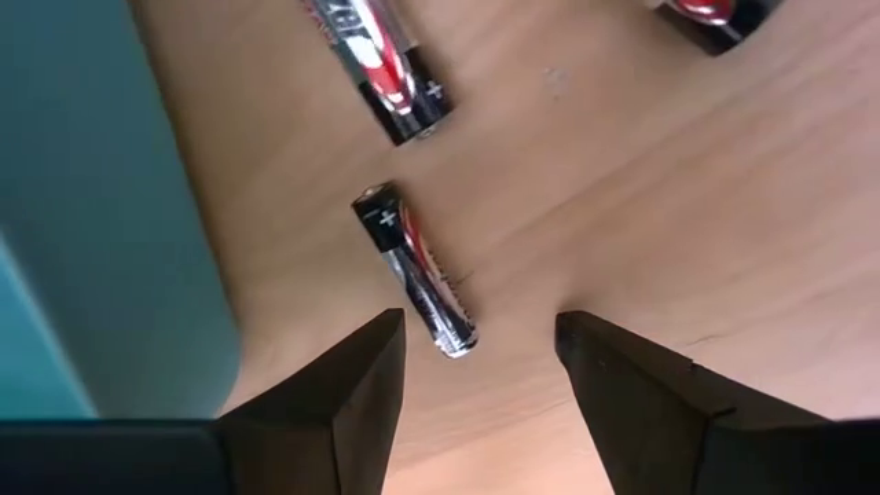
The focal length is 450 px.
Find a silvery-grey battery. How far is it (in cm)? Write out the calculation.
Location: (382, 212)
Edge pixels: (369, 188), (462, 353)
Apparent span = √((462 − 369)² + (353 − 188)²) = 189 px
True span ≈ 4.3 cm
Depth = focal length × true span ÷ apparent span = 450 × 4.3 ÷ 189 = 10.2 cm
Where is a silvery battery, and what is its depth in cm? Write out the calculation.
Location: (371, 43)
Edge pixels: (351, 76), (409, 39)
Apparent span = √((409 − 351)² + (76 − 39)²) = 69 px
True span ≈ 1.2 cm
Depth = focal length × true span ÷ apparent span = 450 × 1.2 ÷ 69 = 7.8 cm
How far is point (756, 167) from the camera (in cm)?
8.0
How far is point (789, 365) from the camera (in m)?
0.097
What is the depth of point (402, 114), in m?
0.080
